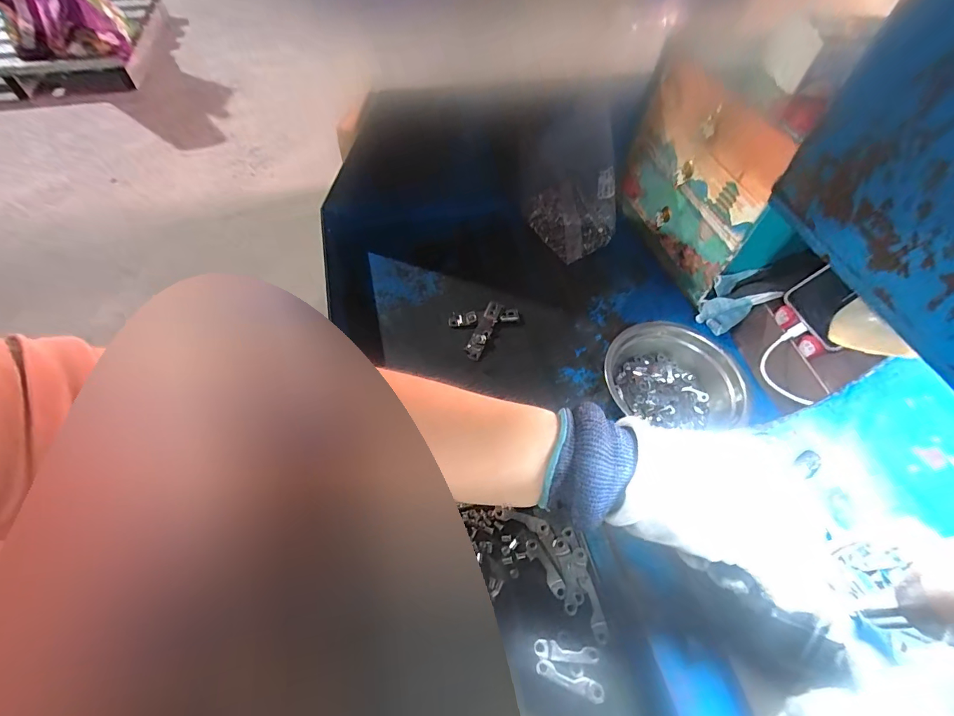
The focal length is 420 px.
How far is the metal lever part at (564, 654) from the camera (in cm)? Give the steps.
Edge pixels: (533, 647), (599, 659)
Real span: about 4.7 cm
Apparent span = sqrt((599 - 533)^2 + (659 - 647)^2) = 67 px
Distance from the camera = focal length * real span / apparent span = 420 * 4.7 / 67 = 29.5 cm
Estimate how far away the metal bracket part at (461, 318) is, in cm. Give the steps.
Edge pixels: (448, 323), (478, 317)
Real span: about 3.9 cm
Apparent span = sqrt((478 - 448)^2 + (323 - 317)^2) = 31 px
Distance from the camera = focal length * real span / apparent span = 420 * 3.9 / 31 = 52.8 cm
